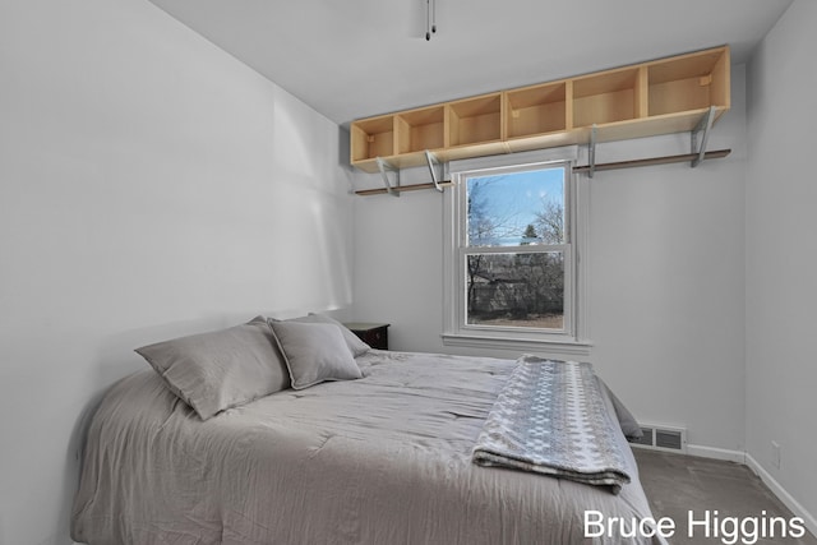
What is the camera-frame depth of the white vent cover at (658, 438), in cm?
278.9
